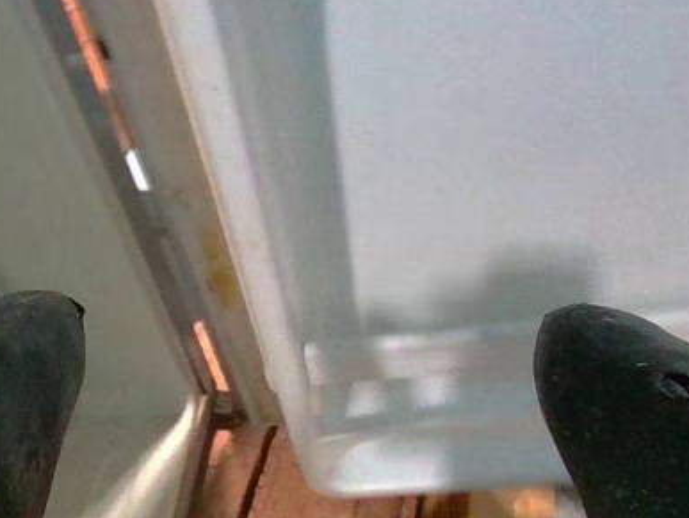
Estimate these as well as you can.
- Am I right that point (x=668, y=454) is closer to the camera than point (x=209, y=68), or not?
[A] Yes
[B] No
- A
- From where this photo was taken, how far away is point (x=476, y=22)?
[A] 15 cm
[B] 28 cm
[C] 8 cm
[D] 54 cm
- B
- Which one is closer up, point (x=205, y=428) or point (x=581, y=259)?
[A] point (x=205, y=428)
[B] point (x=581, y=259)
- B
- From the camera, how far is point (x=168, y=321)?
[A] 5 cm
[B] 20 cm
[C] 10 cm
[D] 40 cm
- D
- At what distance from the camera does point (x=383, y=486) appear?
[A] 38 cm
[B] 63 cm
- A
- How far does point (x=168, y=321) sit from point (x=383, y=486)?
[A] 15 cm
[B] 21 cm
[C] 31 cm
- A
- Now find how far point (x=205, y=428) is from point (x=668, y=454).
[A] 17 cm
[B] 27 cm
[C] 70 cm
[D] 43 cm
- D
